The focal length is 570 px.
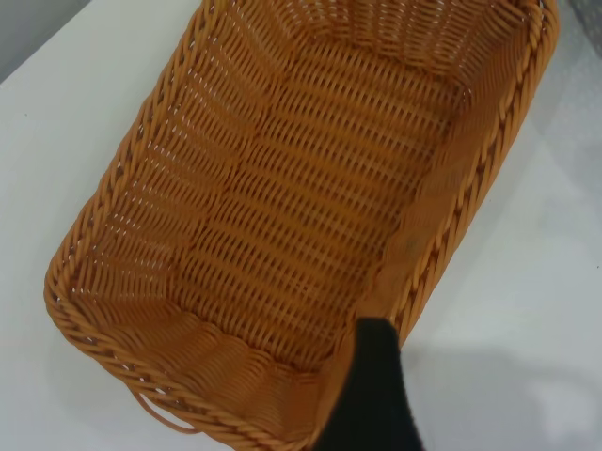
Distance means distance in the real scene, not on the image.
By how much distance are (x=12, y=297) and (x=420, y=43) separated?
0.35 meters

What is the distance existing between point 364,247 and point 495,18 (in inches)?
6.33

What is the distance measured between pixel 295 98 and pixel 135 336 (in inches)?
7.99

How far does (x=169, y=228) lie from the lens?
39.7 cm

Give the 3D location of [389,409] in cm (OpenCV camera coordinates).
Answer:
(1.3, 2.8, 9.1)

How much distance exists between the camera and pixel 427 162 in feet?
1.28

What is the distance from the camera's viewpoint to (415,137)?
39.6 centimetres

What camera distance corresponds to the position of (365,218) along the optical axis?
390mm

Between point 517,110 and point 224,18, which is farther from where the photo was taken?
point 224,18

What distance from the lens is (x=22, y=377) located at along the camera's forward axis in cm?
43.0

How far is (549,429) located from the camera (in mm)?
358

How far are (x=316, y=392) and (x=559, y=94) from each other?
0.26 metres

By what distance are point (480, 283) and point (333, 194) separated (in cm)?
11.5

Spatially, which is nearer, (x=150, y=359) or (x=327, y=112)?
(x=150, y=359)

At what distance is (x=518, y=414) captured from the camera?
1.190 feet

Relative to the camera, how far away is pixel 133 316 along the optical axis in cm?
36.2

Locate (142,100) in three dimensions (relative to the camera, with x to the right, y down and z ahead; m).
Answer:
(-0.132, -0.106, 0.464)

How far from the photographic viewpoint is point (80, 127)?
1.537 feet

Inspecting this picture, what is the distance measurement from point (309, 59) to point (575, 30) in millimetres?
187

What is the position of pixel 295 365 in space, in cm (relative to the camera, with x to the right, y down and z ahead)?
(-0.8, 8.6, 37.4)

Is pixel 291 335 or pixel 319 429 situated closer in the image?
pixel 319 429
